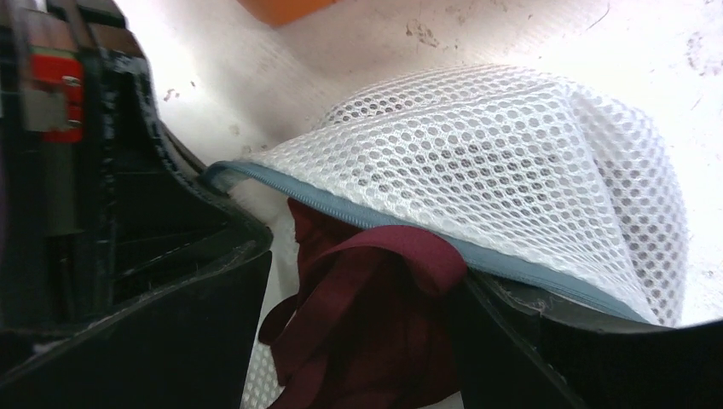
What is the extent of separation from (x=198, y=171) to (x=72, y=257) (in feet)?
0.171

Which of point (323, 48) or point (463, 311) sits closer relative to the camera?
point (463, 311)

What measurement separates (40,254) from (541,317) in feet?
0.393

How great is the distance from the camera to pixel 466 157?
0.118 metres

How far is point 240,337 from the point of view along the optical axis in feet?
0.384

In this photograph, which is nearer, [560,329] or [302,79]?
[560,329]

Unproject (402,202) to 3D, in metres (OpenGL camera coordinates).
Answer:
(0.013, 0.001, -0.111)

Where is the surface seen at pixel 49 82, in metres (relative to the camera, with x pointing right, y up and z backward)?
(-0.064, 0.025, -0.075)

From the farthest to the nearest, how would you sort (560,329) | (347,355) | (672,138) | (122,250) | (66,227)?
1. (672,138)
2. (347,355)
3. (122,250)
4. (66,227)
5. (560,329)

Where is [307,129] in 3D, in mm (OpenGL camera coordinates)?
(-29, 42, -212)

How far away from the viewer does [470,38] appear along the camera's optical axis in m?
0.209

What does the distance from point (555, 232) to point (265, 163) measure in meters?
0.097

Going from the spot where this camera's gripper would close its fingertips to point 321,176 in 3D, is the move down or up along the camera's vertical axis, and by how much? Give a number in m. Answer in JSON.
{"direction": "up", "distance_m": 0.027}

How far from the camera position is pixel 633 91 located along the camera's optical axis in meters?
0.199

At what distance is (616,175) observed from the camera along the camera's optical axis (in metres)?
0.127

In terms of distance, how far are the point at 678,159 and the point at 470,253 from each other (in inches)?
6.58

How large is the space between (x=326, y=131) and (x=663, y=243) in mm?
125

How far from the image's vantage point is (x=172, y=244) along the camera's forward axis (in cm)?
14.2

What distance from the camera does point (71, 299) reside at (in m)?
0.113

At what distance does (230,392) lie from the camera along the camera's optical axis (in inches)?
4.28

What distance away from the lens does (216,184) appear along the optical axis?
14.8 centimetres

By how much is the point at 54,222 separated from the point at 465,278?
4.39 inches

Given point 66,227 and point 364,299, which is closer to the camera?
point 66,227

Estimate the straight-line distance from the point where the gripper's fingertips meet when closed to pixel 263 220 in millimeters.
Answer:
80

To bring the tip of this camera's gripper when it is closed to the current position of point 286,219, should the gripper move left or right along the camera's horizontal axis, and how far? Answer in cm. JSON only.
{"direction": "left", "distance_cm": 3.8}

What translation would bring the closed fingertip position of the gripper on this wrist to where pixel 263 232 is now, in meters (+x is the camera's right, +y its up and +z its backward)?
(-0.043, 0.005, -0.031)

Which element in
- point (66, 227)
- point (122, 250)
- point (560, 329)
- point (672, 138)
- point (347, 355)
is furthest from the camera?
point (672, 138)
